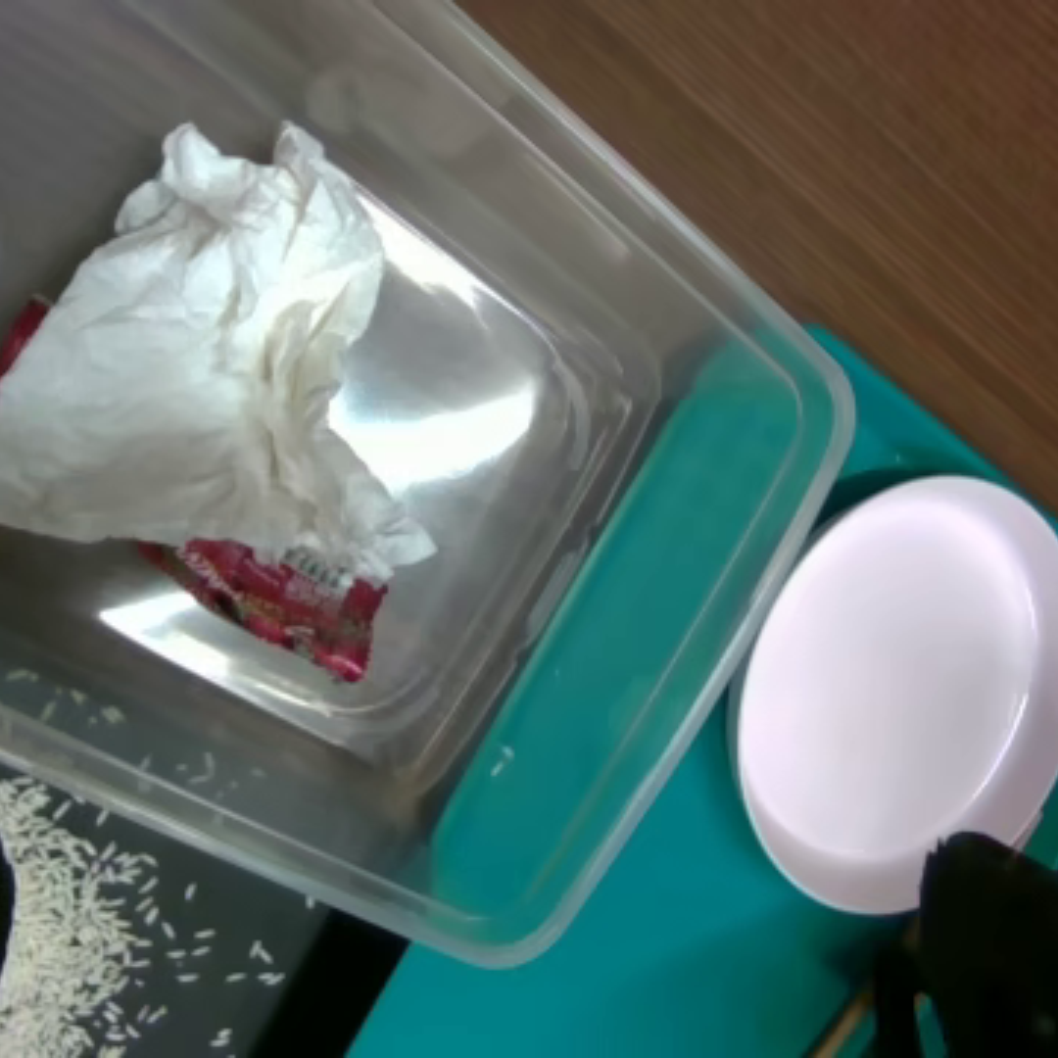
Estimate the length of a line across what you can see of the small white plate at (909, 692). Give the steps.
Real span ≈ 18.8 cm
Opposite edges: (814, 894), (1012, 497)
Apparent span = √((1012 - 814)² + (894 - 497)²) = 444 px
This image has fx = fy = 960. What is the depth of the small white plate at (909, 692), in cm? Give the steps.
Distance from the camera = focal length · real span / apparent span = 960 · 18.8 / 444 = 40.6 cm
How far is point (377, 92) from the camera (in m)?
0.277
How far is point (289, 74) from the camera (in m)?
0.286
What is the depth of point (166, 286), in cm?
25.1
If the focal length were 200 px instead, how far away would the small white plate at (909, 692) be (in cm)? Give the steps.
Distance from the camera = focal length · real span / apparent span = 200 · 18.8 / 444 = 8.5 cm
